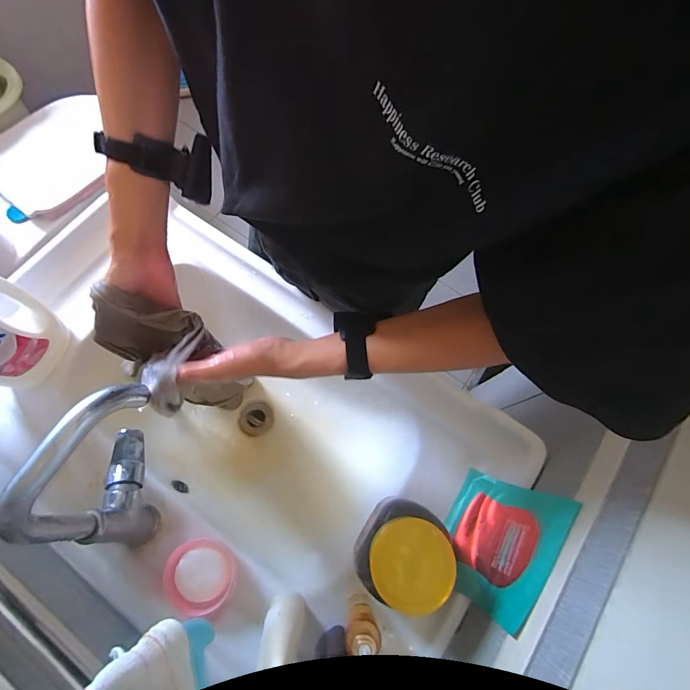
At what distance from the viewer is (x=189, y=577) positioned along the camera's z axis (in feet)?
1.543

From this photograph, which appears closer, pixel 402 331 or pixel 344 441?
pixel 402 331

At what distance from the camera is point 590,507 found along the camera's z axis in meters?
0.383

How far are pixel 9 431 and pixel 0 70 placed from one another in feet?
3.922

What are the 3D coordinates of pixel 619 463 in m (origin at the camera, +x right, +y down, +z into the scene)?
(0.276, 0.119, 0.379)

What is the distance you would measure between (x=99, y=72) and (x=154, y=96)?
45 millimetres

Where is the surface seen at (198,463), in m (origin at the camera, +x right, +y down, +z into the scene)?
(-0.242, 0.196, 0.623)

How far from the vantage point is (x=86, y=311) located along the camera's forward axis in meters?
0.621

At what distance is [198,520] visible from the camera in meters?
0.543

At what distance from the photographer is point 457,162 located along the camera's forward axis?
0.191 meters

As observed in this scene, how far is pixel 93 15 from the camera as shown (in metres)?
0.313

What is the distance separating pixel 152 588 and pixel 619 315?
0.562 meters

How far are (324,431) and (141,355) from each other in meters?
0.316

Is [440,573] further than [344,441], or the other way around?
[344,441]

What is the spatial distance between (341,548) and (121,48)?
0.622 m

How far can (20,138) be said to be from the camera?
1055 millimetres

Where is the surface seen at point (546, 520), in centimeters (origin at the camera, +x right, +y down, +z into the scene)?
(22.7, 19.8, 42.6)

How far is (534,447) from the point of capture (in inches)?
20.48

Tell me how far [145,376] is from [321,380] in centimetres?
31.6

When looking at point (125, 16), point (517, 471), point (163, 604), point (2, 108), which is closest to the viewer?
point (125, 16)

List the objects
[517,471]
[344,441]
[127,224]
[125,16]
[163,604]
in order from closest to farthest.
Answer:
[125,16]
[127,224]
[163,604]
[517,471]
[344,441]

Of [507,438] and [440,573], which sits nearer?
[440,573]

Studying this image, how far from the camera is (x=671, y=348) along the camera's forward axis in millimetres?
185
